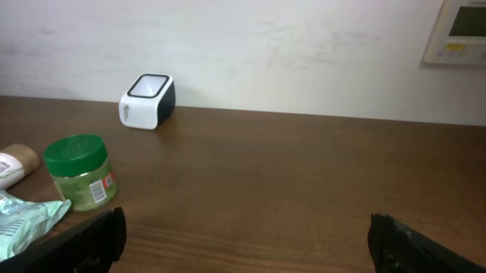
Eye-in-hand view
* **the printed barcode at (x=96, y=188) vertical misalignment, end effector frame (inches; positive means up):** -4.8
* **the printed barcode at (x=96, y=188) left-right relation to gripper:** left
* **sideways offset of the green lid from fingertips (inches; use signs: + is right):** -7.8
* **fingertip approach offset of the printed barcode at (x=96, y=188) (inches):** 7.3
